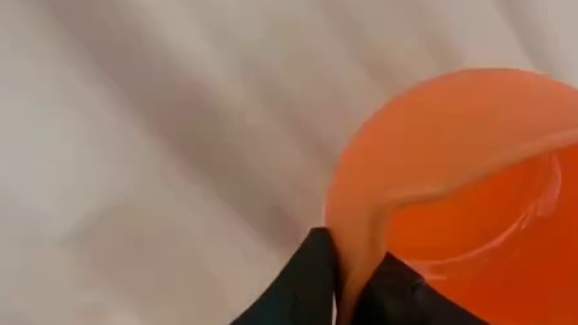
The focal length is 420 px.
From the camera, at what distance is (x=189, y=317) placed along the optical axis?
206 millimetres

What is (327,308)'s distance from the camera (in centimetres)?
6.4

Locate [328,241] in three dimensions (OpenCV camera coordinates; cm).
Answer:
(0.9, 1.8, 9.4)

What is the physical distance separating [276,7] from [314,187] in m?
0.078

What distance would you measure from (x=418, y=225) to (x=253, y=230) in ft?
0.253

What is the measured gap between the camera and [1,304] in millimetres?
204

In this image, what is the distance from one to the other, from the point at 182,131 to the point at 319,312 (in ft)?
0.443

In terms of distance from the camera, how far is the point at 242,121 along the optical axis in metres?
0.181

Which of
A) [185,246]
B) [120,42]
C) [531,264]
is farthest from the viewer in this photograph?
[185,246]

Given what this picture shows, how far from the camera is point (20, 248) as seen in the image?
0.645 feet

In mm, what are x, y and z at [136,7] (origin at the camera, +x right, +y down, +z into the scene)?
(-61, -62, 170)

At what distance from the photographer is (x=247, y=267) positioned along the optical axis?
0.199m

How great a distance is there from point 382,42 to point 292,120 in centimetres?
4.9

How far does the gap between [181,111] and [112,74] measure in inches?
1.24

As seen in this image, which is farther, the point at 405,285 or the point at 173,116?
the point at 173,116

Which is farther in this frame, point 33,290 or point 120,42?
point 33,290

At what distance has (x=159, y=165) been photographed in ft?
0.612

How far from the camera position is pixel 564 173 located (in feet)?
0.468

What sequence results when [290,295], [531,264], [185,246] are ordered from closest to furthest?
[290,295]
[531,264]
[185,246]

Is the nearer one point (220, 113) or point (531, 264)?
point (531, 264)

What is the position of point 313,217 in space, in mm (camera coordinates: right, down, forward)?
(11, 26, 193)

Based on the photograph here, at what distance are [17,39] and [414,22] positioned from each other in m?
0.162

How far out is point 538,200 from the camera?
0.148 m
